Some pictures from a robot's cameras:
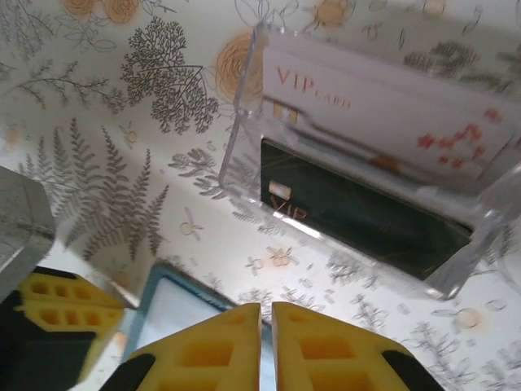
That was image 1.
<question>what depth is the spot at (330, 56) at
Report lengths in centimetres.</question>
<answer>10.8 centimeters</answer>
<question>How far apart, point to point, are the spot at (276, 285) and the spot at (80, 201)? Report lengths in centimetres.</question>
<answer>16.0 centimeters</answer>
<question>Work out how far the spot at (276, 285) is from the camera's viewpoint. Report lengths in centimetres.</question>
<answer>18.4 centimeters</answer>
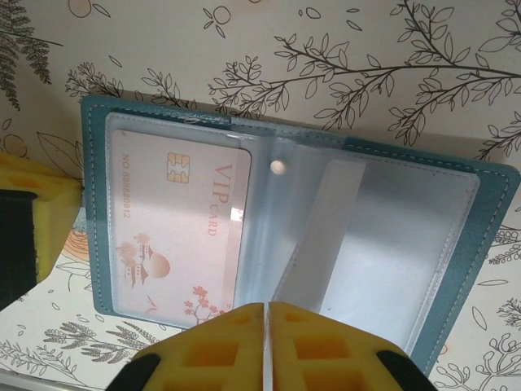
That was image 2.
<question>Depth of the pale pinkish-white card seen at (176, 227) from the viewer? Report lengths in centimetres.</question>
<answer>13.1 centimeters</answer>
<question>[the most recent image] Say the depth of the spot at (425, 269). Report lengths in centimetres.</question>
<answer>13.0 centimeters</answer>
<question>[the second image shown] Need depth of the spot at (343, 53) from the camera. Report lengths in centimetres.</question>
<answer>10.7 centimeters</answer>
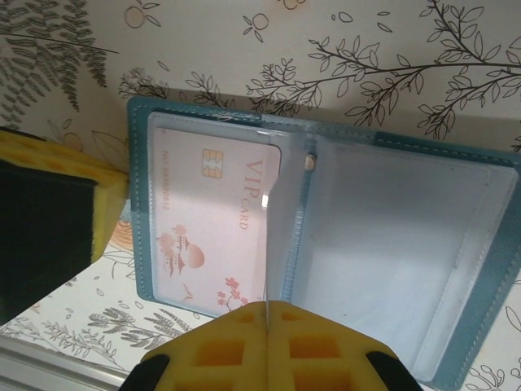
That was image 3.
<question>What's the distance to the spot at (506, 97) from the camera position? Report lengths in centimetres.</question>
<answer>10.9 centimeters</answer>
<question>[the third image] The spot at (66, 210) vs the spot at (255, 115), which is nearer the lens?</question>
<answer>the spot at (66, 210)</answer>
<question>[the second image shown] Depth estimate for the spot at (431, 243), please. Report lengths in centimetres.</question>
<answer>12.5 centimeters</answer>
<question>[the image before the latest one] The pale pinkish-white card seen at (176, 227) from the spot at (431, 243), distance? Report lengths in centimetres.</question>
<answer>10.3 centimeters</answer>
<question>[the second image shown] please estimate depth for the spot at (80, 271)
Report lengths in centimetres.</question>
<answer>15.7 centimeters</answer>
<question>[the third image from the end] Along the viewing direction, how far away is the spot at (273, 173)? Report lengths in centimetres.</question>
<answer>14.5 centimeters</answer>
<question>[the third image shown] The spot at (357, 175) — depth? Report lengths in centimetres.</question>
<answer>12.5 centimeters</answer>
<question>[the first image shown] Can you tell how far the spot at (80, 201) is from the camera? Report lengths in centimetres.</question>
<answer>23.5 centimeters</answer>
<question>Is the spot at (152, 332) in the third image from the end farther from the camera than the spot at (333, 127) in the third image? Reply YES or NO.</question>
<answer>YES</answer>
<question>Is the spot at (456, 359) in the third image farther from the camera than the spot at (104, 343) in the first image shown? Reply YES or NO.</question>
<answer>NO</answer>
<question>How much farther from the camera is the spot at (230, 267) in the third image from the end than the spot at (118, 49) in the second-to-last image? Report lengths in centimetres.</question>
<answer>7.7 centimeters</answer>
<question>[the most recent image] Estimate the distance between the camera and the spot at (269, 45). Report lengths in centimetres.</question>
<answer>12.0 centimeters</answer>
